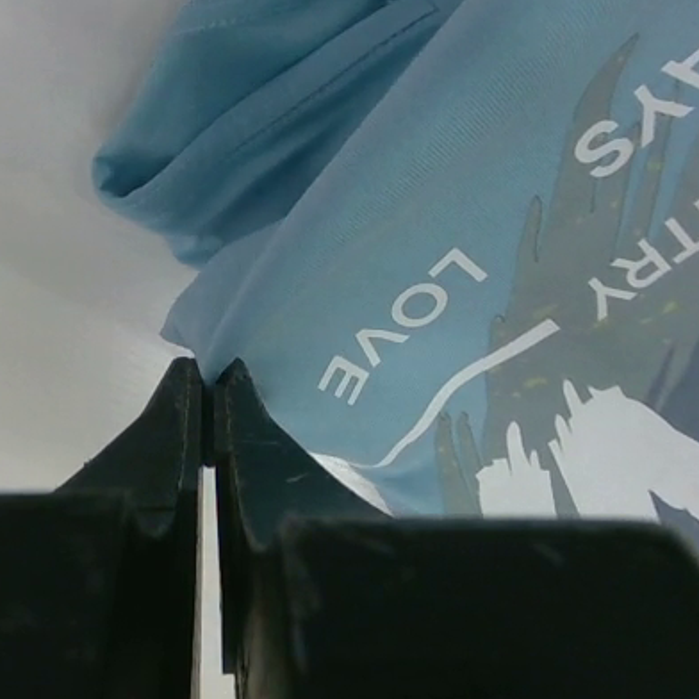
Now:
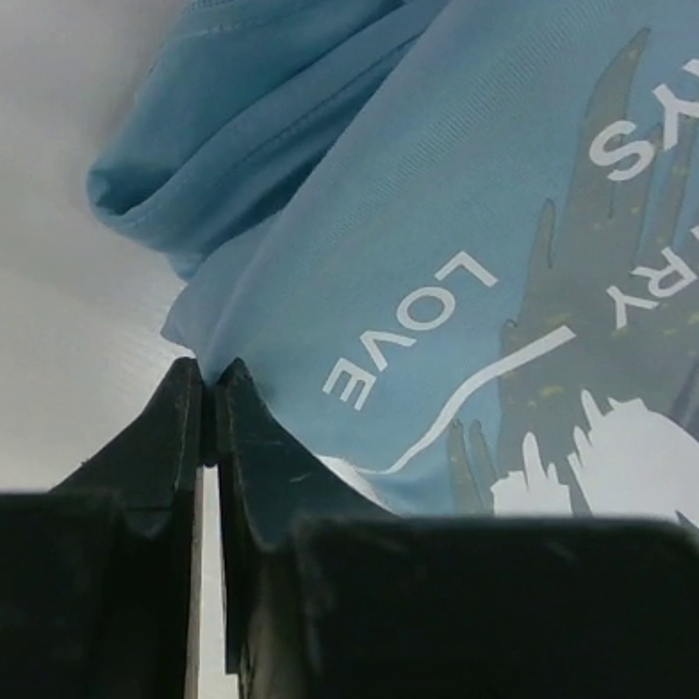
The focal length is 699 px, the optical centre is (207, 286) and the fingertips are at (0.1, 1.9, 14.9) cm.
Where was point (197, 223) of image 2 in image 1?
[194, 207]
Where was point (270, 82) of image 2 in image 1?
[263, 76]
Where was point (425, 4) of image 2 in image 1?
[406, 4]
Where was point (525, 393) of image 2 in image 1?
[510, 385]
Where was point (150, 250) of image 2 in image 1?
[150, 231]
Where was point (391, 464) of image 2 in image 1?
[382, 458]
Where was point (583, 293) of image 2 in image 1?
[567, 286]
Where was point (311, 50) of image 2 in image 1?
[301, 47]
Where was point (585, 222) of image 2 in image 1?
[569, 216]
